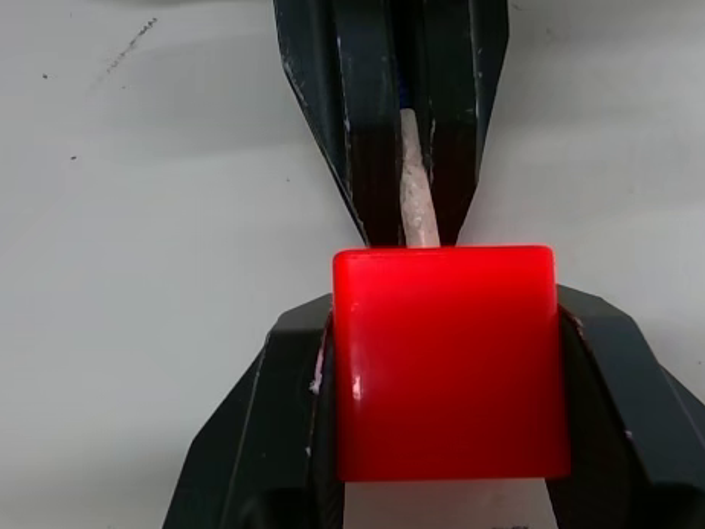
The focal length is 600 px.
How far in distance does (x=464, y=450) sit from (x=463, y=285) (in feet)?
0.068

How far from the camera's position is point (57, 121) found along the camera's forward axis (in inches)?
4.60

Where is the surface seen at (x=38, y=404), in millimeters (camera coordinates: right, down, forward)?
(-51, 23, 98)

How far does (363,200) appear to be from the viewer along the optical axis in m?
0.094

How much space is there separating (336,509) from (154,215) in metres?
0.063

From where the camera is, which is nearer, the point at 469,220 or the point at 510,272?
the point at 510,272

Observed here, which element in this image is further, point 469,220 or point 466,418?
point 469,220

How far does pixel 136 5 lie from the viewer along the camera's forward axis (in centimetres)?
12.7

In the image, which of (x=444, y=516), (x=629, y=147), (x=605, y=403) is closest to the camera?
(x=605, y=403)

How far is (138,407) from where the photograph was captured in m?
0.098

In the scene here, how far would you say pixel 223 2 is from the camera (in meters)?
0.127

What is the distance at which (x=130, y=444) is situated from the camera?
0.096 m

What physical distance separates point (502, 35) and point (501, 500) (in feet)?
0.231

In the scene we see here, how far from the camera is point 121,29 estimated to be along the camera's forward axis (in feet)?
0.410

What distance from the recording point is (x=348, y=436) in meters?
0.075

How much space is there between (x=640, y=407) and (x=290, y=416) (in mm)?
37

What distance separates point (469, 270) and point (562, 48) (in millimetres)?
66

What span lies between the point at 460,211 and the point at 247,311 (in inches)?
1.55

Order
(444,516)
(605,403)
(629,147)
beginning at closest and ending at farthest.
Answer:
(605,403) < (444,516) < (629,147)

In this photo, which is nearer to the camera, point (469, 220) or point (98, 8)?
point (469, 220)

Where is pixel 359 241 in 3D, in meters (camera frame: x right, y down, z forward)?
(0.001, -0.004, 0.105)

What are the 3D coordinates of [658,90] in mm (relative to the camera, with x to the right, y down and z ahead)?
(61, -35, 115)

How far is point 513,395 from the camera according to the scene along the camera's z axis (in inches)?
2.91
